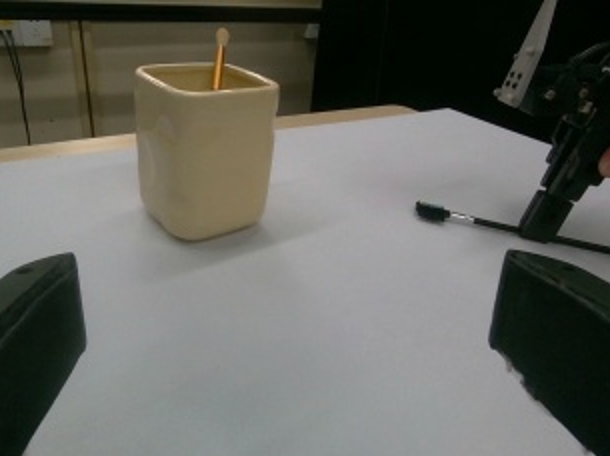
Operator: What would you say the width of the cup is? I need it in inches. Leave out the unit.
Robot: 3.7
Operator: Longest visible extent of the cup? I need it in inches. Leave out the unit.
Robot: 5.3
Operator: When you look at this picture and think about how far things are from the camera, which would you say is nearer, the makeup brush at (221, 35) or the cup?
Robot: cup
